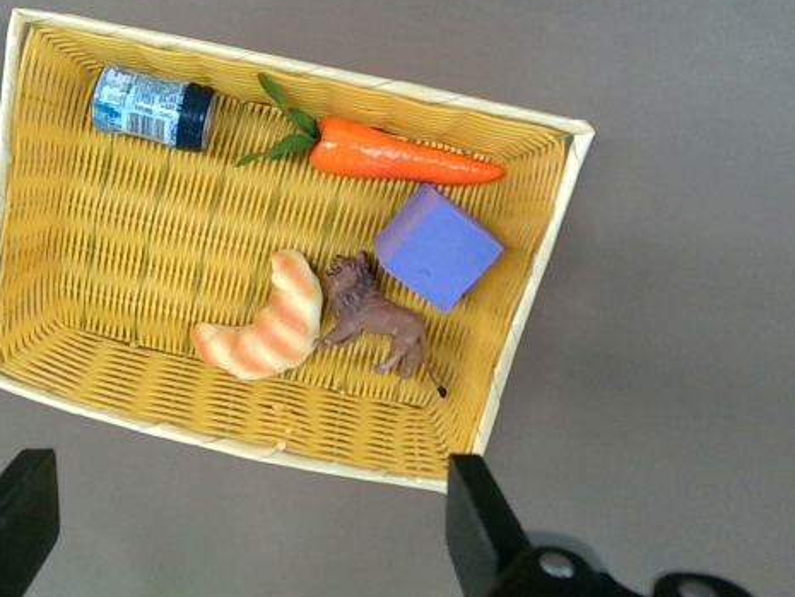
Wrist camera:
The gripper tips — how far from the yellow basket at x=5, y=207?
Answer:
around 0.372 meters
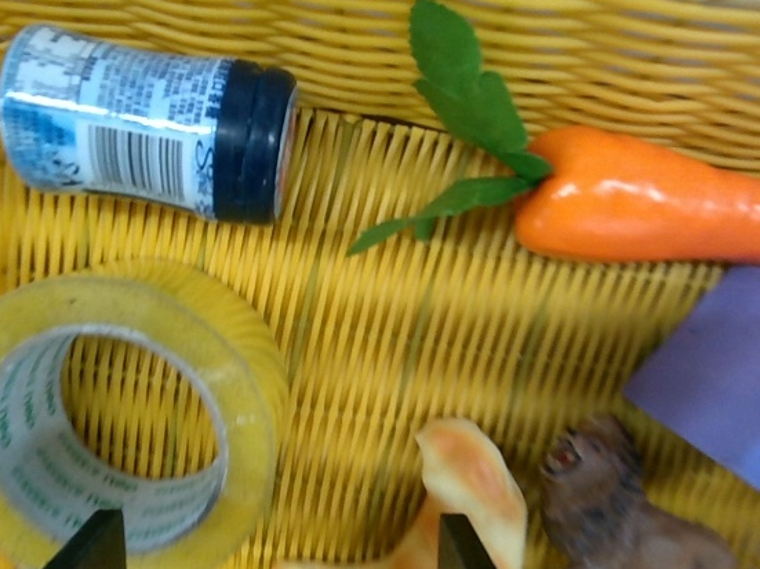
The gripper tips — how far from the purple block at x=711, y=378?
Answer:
around 0.145 meters
